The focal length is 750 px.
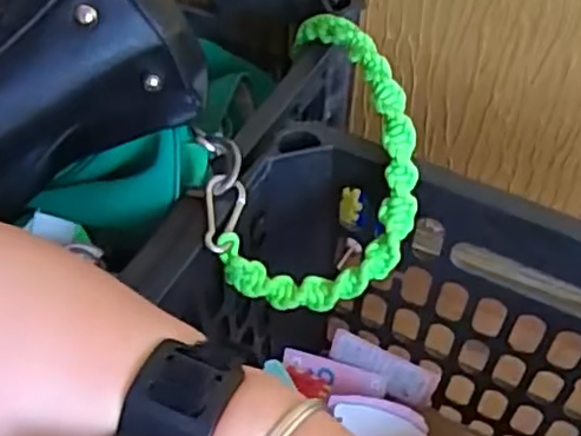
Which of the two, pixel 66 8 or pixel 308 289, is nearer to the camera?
pixel 66 8

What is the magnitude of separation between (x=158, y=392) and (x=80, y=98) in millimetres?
199

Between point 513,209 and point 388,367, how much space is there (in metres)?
0.202

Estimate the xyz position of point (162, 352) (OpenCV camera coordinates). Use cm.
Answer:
(-5.0, 5.2, 29.1)

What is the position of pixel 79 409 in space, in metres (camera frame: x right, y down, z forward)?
(-0.079, 0.072, 0.284)

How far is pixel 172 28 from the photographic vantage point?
0.385m

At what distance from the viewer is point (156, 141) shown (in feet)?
1.405

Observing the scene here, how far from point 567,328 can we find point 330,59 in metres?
0.239

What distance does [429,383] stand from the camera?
1.862ft

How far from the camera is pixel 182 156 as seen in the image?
42.5 centimetres

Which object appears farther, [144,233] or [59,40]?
[144,233]

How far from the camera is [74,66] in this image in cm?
38.5

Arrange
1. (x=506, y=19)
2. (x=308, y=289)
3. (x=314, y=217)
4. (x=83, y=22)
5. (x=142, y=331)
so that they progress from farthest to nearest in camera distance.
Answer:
(x=506, y=19)
(x=314, y=217)
(x=308, y=289)
(x=83, y=22)
(x=142, y=331)

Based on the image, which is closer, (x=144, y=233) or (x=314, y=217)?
(x=144, y=233)

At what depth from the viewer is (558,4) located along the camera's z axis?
0.510 metres

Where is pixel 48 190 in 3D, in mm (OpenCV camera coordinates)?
(-144, -17, 450)

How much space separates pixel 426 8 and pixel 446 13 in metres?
0.017

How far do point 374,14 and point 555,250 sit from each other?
0.254m

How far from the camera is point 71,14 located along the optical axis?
37.1 cm

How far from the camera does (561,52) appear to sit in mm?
539

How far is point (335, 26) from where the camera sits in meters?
0.466

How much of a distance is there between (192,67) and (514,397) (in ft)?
1.044

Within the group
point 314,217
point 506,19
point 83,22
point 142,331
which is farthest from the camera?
point 506,19
